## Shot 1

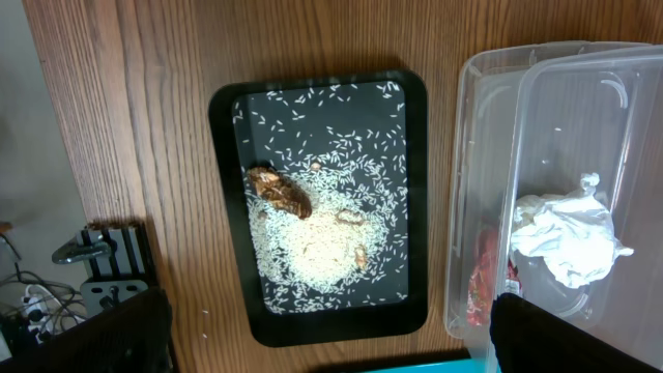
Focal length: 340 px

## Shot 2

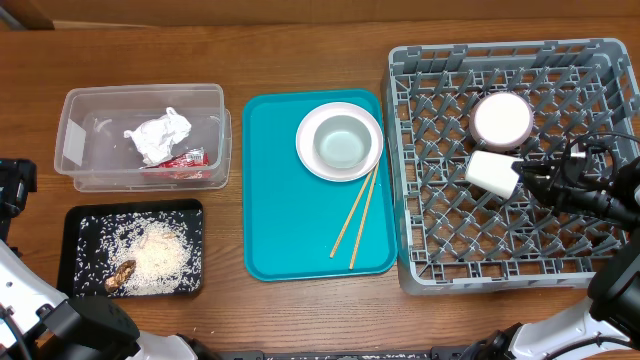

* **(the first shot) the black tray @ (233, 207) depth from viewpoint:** 34.4cm
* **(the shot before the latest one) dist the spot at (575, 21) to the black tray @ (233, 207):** 37.4cm
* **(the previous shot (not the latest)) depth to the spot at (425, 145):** 33.5cm
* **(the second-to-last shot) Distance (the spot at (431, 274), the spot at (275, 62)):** 28.1cm
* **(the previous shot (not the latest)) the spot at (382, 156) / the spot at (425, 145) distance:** 4.4cm
